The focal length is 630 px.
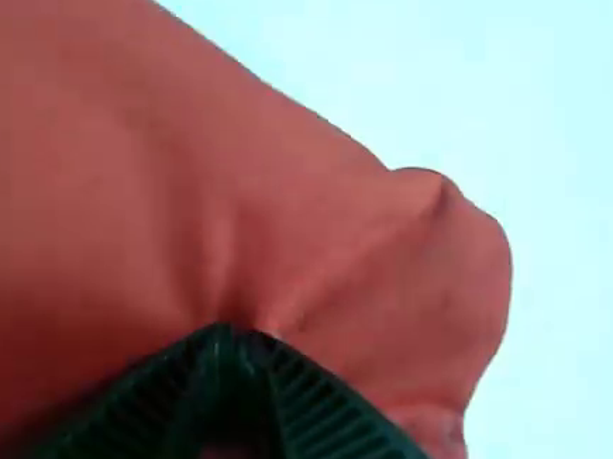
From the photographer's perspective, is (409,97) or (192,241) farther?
(409,97)

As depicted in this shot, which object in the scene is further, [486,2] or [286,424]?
[486,2]

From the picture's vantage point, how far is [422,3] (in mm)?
217

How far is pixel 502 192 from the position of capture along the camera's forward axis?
0.756 feet

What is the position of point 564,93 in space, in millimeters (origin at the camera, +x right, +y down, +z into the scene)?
(94, -50, 242)

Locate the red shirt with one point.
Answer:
(92,140)

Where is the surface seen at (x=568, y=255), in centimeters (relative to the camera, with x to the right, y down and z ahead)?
(9.8, 1.0, 24.4)

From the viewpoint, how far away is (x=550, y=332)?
0.241 metres

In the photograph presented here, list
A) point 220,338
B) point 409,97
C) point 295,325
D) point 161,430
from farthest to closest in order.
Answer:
point 409,97, point 295,325, point 220,338, point 161,430

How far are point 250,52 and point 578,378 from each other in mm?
172

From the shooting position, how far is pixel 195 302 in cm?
14.8

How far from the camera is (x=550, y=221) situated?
0.240 m

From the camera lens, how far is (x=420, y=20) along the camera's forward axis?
217mm

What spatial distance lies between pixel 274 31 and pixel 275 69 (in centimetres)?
1.1

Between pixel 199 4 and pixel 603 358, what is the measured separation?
0.197 metres

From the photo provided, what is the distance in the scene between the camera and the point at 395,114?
8.37 inches

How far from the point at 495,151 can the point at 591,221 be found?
5.2 centimetres

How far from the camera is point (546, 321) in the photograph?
240 millimetres
